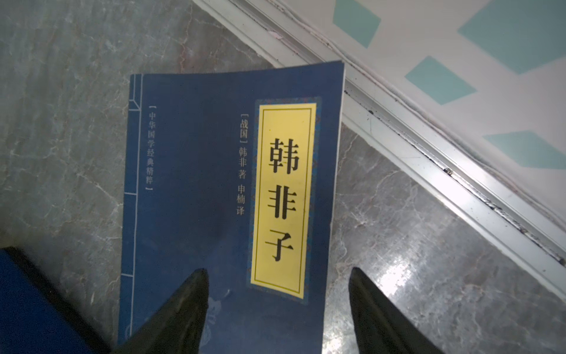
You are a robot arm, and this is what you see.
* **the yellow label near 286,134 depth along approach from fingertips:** 3.5 centimetres.
